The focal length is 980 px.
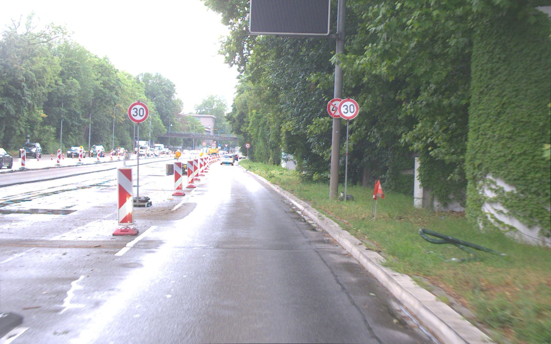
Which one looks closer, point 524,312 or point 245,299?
point 524,312

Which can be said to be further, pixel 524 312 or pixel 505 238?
pixel 505 238

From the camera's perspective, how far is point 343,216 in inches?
880

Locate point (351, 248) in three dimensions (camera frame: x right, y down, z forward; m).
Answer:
(1.28, 1.31, 16.07)

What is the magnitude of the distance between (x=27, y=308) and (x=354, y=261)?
19.9 feet

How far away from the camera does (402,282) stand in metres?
10.9

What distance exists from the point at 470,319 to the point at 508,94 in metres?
10.6

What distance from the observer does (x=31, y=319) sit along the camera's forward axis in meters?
8.25

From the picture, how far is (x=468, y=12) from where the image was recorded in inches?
727

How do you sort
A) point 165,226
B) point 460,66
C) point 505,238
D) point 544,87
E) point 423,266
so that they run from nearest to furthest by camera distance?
point 423,266
point 505,238
point 544,87
point 165,226
point 460,66

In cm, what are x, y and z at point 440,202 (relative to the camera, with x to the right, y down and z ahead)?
(440, 88, 2597)

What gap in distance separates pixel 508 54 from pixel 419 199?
10338 millimetres

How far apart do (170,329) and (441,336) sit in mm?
2340

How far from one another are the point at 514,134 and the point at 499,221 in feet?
5.59

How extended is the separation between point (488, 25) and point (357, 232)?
5125mm

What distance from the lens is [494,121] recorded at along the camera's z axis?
61.4 feet

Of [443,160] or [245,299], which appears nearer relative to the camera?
[245,299]

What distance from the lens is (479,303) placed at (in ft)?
27.6

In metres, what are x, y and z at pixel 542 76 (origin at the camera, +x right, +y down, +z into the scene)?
(4.78, -1.62, 17.49)

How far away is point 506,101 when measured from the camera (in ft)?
60.0

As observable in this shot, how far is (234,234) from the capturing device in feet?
62.1

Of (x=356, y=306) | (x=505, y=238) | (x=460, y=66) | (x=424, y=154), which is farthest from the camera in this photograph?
(x=424, y=154)

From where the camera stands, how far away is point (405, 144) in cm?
3009
